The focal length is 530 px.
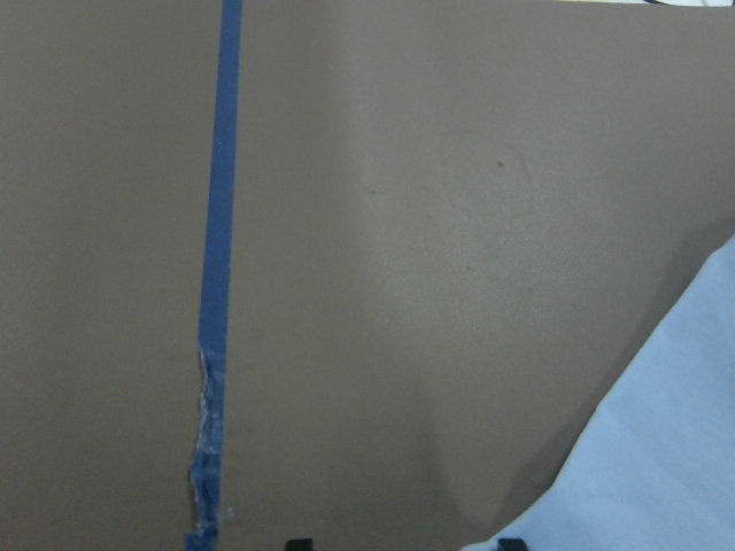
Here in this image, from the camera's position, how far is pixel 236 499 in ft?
0.543

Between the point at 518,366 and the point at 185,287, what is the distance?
4.95 inches

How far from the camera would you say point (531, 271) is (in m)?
0.214

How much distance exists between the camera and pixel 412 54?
10.59 inches

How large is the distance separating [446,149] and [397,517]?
0.505 feet

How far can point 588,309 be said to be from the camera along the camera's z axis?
0.683 ft

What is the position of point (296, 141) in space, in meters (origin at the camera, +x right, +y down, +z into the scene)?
(-0.031, -0.060, 0.235)

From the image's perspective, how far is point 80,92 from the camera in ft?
0.783

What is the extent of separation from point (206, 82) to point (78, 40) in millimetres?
67

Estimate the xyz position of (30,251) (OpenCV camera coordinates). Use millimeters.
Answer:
(-127, -10, 200)

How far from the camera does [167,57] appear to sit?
253 millimetres

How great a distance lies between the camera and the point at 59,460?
16.7 cm

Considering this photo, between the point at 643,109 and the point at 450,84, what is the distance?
0.097 metres

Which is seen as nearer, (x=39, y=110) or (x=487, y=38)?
(x=39, y=110)

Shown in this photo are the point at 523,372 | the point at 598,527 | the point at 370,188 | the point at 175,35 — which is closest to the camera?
the point at 598,527

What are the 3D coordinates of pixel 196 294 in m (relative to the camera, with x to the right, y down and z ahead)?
(-0.063, 0.006, 0.197)

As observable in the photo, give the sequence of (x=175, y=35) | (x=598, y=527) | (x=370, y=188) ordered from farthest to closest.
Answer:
(x=175, y=35) → (x=370, y=188) → (x=598, y=527)

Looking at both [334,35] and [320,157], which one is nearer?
[320,157]

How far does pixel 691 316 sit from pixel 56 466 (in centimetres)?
23.1

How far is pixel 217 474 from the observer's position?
16.9 cm

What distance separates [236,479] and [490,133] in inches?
7.17

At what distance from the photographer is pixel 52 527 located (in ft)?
0.517

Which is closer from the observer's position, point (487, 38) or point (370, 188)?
point (370, 188)
